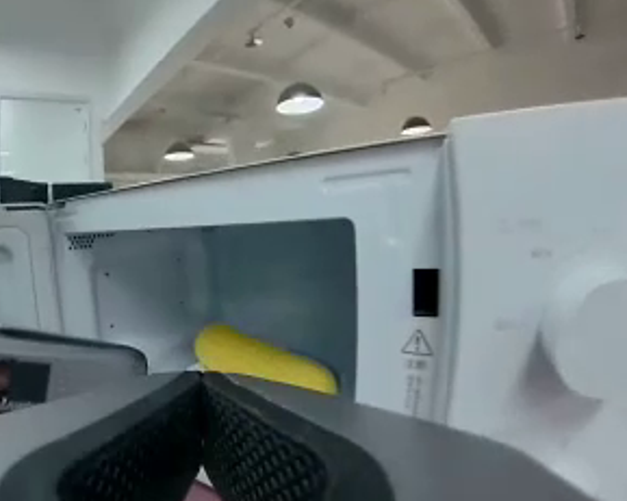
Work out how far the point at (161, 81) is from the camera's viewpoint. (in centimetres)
216.0 cm
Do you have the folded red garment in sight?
no
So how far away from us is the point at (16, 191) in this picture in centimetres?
100.7 cm
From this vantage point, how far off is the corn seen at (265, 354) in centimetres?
30.0 cm
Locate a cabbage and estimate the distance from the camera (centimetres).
no cabbage visible
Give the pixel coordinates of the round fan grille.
round fan grille not found
